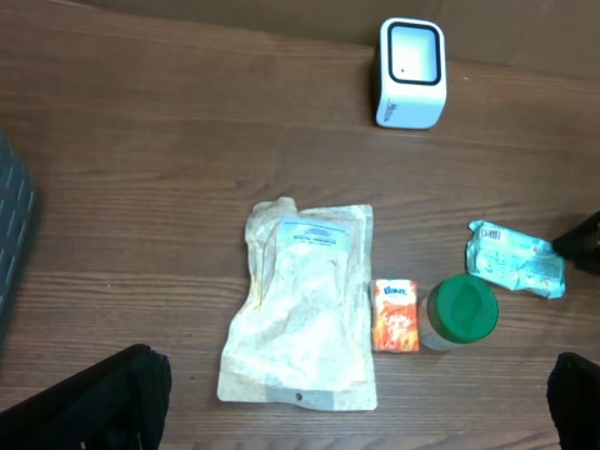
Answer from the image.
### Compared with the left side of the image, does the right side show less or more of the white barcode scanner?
more

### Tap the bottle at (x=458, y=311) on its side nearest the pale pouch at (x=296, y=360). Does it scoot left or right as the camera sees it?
right

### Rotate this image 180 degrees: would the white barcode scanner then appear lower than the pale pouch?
yes

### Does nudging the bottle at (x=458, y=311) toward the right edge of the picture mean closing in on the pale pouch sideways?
no

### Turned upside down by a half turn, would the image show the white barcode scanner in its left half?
yes

